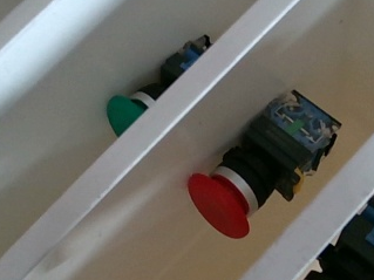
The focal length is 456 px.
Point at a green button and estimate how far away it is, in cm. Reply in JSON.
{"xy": [123, 114], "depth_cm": 26.2}
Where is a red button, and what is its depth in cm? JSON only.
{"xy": [219, 205], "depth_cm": 23.9}
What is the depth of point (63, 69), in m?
0.223
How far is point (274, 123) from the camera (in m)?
0.246
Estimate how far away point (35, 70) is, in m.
0.211
